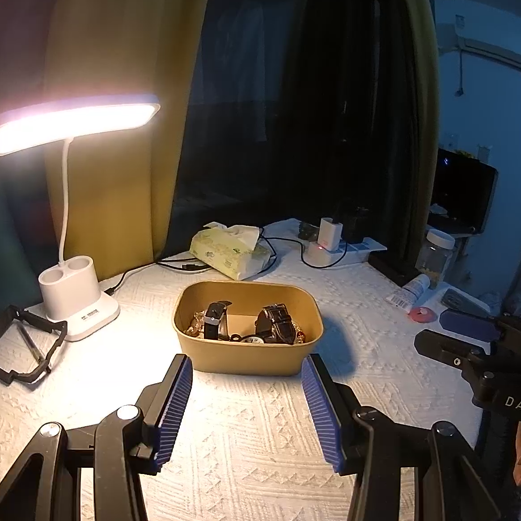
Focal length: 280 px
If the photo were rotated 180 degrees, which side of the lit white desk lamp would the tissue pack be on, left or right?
left
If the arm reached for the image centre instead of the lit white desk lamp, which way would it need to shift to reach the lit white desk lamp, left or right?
left
